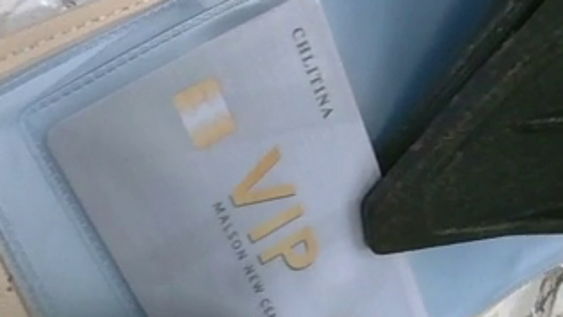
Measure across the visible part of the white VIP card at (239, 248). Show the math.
Actual span ≈ 5.6 cm
Endpoints: (140, 303), (377, 173)
Span in the image = √((377 − 140)² + (303 − 173)²) = 270 px
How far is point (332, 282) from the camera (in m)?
0.16
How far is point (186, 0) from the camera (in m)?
0.14
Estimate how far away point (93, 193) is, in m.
0.13
